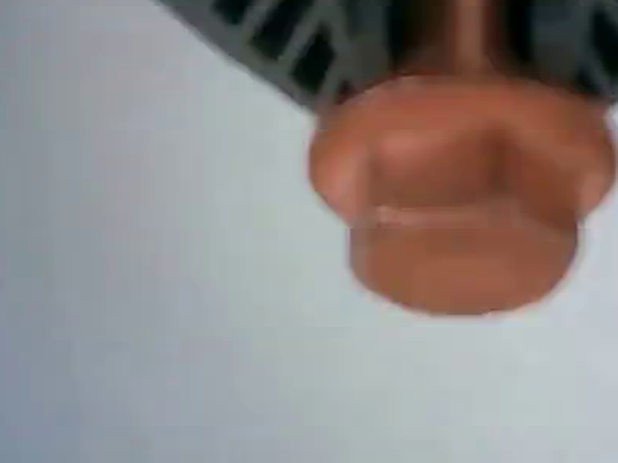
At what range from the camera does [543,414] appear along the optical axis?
261 mm

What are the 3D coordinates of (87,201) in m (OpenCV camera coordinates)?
(-0.078, -0.011, 0.244)

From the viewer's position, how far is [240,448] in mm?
256

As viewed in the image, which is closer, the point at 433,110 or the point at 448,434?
the point at 433,110

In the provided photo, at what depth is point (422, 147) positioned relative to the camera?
2.78 inches

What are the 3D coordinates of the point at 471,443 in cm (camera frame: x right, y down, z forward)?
(6.1, 8.0, 26.1)

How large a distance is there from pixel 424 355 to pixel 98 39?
15.9 centimetres

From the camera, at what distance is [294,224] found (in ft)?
0.816

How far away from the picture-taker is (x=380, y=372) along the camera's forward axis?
25.6 centimetres

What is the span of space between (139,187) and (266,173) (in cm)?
4.5

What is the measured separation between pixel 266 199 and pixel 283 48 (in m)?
0.174

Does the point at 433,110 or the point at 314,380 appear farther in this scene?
the point at 314,380

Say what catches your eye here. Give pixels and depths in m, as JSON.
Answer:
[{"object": "copper bolt", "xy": [464, 202], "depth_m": 0.068}]

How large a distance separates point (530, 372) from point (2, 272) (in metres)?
0.195

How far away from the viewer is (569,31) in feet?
0.232

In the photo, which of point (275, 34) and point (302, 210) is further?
point (302, 210)

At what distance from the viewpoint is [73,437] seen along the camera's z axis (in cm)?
25.2

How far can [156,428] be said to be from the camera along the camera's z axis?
0.830 feet
